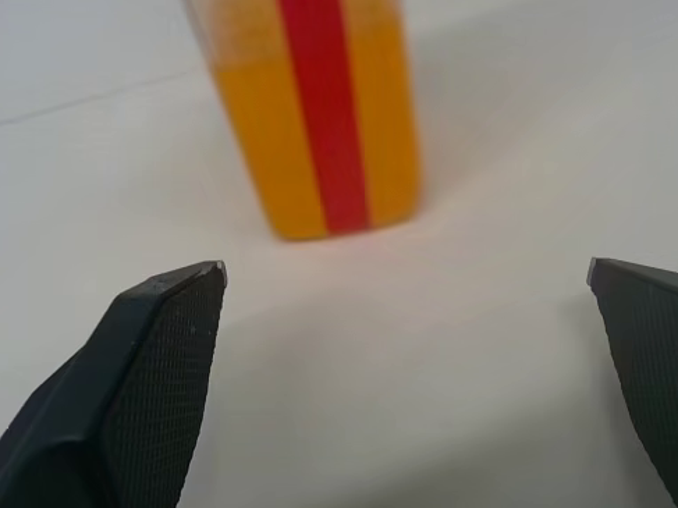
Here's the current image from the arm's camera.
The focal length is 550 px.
| the surface at (401, 103) minus the surface at (641, 331) depth | 4.0 centimetres |
| farthest of the surface at (248, 77) and the surface at (627, 265) | the surface at (248, 77) |
| the surface at (297, 402) depth value | 11.1 centimetres |
